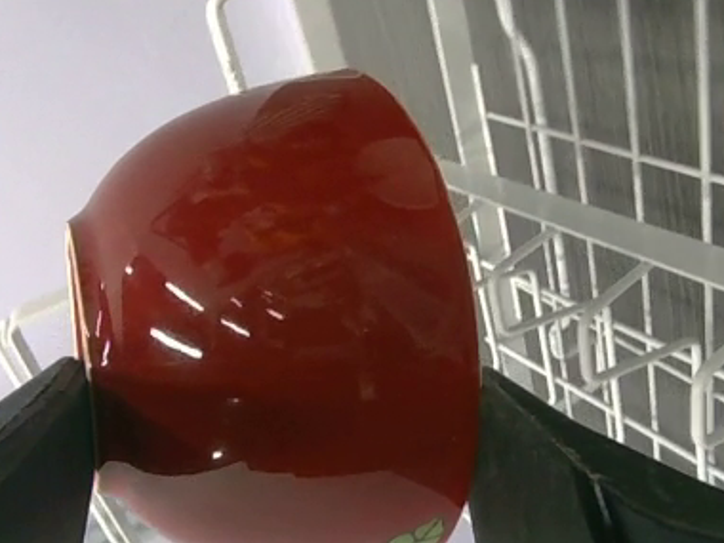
Find the real distance, not the image one, between pixel (x=162, y=524) and pixel (x=260, y=294). Use cm. Leave out the unit. -> 5.2
Find the real distance, not the image one, between pixel (x=288, y=153) and the bowl at (x=277, y=303). Use cm. Leave out the unit. -> 3.0
Find the real distance, not the image one, between pixel (x=197, y=414) and pixel (x=191, y=456). Use cm. Leave out the unit. -> 0.8
Find the real distance, not the image one, between pixel (x=170, y=332) and pixel (x=694, y=48). Use cm. Leave out the unit. -> 21.4
From where this photo was taken, how far away is the bowl at (x=277, y=303)? Use cm. Leave out the unit. -> 12.5
